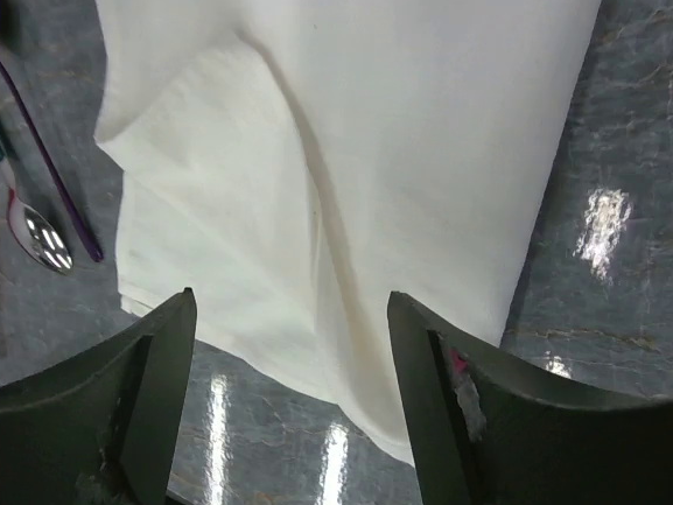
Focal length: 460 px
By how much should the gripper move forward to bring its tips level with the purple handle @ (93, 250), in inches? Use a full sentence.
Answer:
The purple handle @ (93, 250) lies ahead of the gripper tips, along the gripper axis, by 4.8 inches.
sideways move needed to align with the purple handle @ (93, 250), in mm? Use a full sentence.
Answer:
In the left-right direction, the purple handle @ (93, 250) is displaced from the claw by 141 millimetres left.
